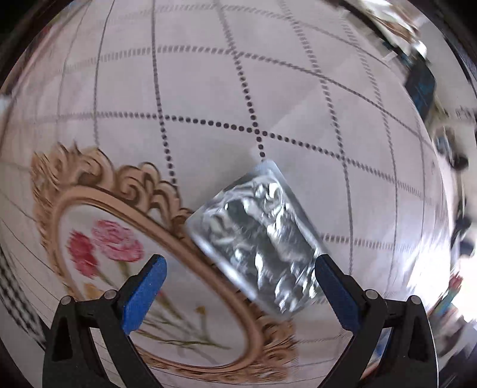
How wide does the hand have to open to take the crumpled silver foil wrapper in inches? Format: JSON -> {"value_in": 2.7}
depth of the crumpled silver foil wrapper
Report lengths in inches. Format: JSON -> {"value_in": 4.6}
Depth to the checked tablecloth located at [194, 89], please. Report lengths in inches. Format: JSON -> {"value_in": 4.0}
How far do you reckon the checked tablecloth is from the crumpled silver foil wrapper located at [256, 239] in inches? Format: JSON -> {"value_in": 4.2}
